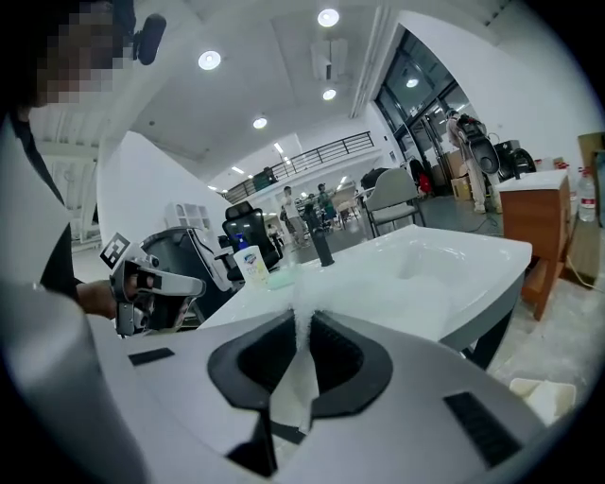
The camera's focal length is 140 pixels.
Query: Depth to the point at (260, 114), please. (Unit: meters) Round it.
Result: 4.39 m.
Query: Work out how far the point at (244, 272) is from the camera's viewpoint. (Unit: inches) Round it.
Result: 18 in.
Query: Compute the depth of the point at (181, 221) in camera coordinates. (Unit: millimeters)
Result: 2107 mm.
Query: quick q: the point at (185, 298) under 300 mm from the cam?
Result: Yes.
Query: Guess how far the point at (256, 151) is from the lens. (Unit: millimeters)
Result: 5849 mm.
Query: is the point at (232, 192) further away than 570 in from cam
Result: No.
